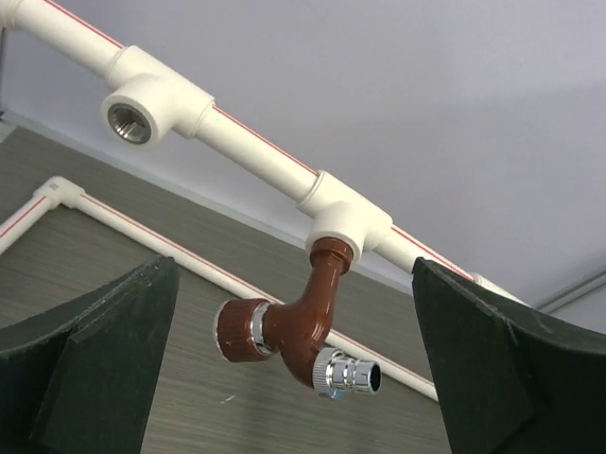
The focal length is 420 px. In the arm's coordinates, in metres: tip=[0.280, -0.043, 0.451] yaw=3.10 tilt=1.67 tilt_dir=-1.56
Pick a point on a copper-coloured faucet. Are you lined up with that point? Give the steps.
Copper-coloured faucet: pixel (255, 330)
Going straight down, the gripper lands: below the image
Offset right in the image ~ 0.024 m
Offset up in the image ~ 0.027 m
Image right, in the arm's axes = (cos(yaw), sin(yaw)) = (cos(3.10), sin(3.10)) = (-0.999, 0.042)
Image up, in the arm's axes = (-sin(yaw), cos(yaw)) = (-0.042, -0.999)
Move = offset right * image right + offset up * image up = 0.024 * (-0.999, 0.042) + 0.027 * (-0.042, -0.999) = (-0.025, -0.026) m
Goal = tip + move = (0.280, -0.043) + (-0.025, -0.026) = (0.255, -0.069) m
Length of the move = sqrt((-0.025)**2 + (-0.026)**2) = 0.036 m
Lined up (within 0.02 m)? 0.036 >= 0.02, so no
